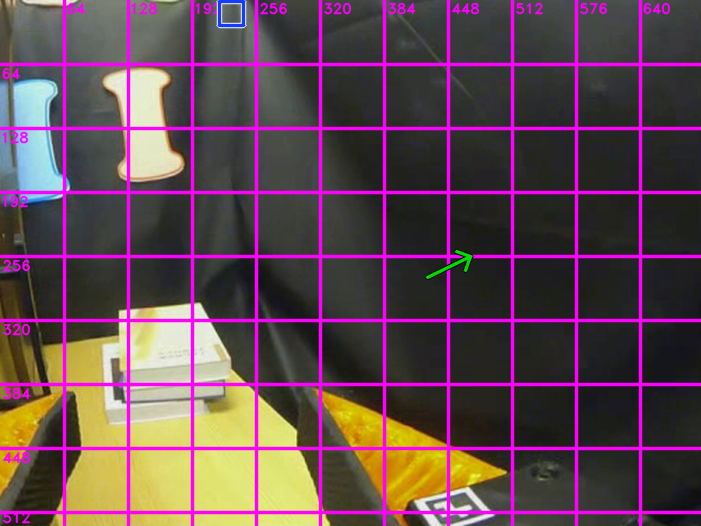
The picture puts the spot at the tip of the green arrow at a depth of 0.654 m.
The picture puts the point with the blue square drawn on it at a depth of 1.053 m.
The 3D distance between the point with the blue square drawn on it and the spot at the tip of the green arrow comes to 0.996 m.
